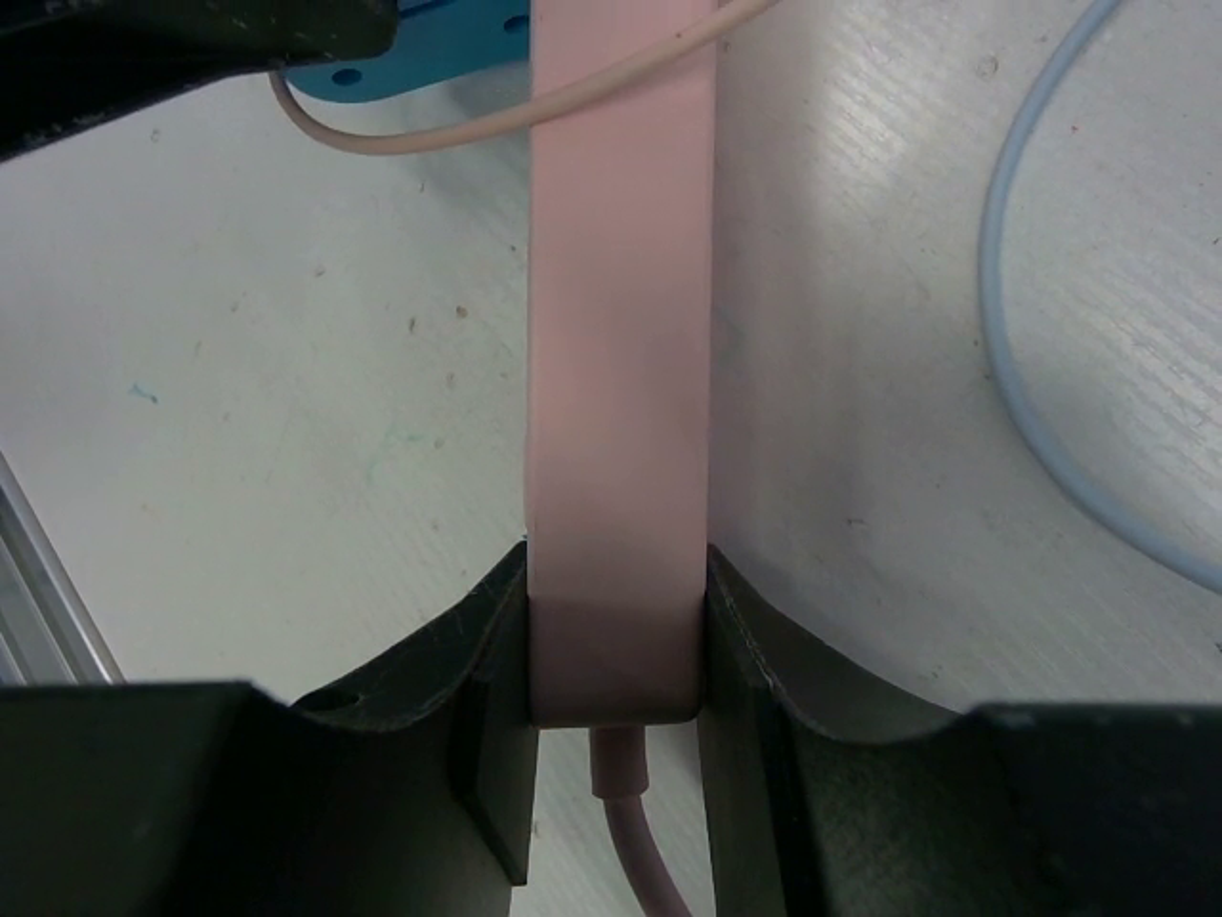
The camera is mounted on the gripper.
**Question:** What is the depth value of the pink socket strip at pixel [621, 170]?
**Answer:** 10.8 cm.

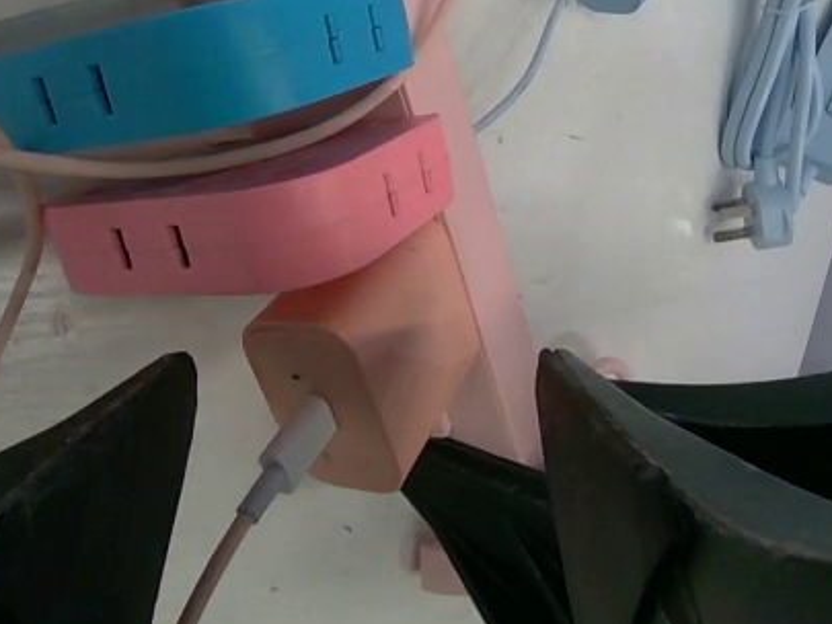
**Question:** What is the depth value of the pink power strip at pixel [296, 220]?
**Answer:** 12.1 cm.

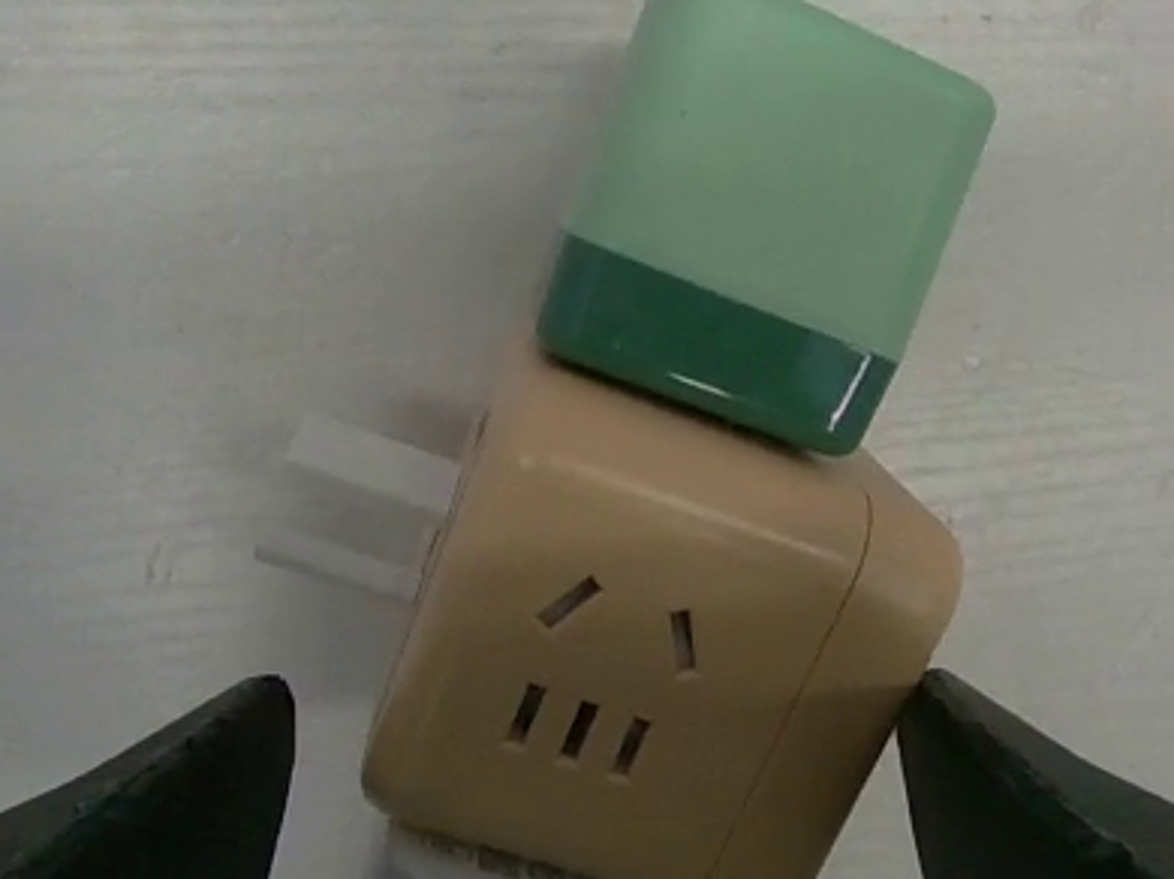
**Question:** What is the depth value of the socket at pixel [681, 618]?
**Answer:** 12.9 cm.

